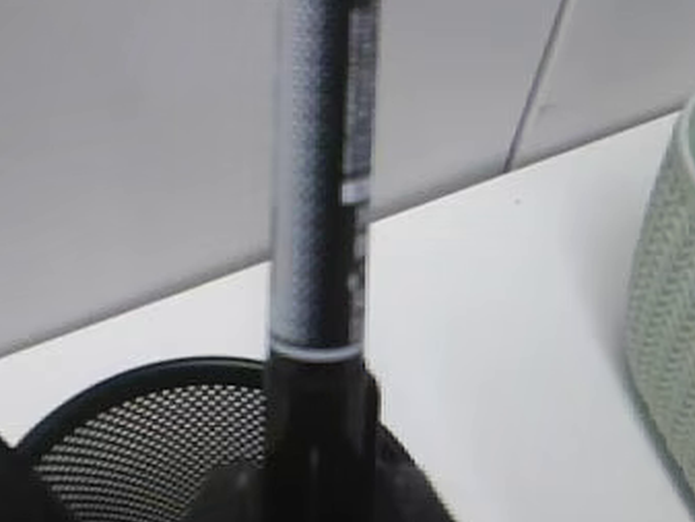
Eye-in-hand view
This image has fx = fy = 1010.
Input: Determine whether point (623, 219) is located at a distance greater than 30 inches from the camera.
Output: No
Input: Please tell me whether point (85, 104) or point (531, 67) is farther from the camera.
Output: Point (531, 67)
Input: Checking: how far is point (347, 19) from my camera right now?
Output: 3.3 inches
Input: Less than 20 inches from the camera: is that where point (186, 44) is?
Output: Yes
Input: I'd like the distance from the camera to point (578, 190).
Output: 14.2 inches
